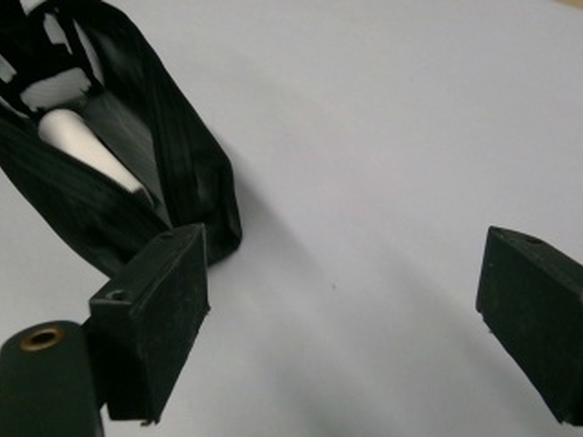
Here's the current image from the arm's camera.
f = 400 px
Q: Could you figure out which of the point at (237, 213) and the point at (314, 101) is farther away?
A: point at (314, 101)
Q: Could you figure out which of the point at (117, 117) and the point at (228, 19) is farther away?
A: point at (228, 19)
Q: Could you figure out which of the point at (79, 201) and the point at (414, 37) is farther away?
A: point at (414, 37)
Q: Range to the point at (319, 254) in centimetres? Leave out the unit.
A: 19.8
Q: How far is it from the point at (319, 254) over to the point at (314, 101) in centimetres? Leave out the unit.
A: 12.6
